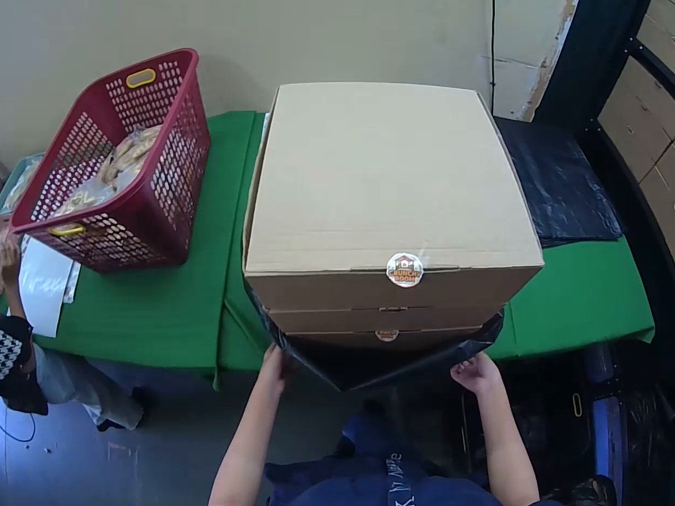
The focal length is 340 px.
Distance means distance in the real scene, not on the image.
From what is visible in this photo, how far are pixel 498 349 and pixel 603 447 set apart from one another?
119.0cm

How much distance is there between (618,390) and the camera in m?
0.81

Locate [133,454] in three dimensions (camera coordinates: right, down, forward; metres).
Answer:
(-0.962, 0.957, 1.148)

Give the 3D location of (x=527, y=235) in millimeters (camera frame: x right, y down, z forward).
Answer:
(203, -18, 315)

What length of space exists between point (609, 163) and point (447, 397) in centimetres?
106.0

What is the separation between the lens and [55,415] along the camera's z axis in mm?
1070

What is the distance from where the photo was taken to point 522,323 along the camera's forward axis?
675 millimetres

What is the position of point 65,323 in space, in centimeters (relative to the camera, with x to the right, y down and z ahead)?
(-75.6, 19.6, 68.5)

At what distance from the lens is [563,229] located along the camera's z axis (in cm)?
80.3

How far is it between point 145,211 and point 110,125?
0.58 metres

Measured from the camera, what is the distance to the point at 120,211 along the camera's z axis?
506 millimetres

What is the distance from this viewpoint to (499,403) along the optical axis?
458 mm

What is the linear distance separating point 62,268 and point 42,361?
294 millimetres

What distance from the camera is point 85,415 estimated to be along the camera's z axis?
1117 mm

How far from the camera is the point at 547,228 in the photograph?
31.31 inches

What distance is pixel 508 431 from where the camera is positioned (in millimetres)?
412

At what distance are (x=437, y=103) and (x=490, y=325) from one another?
1.153ft
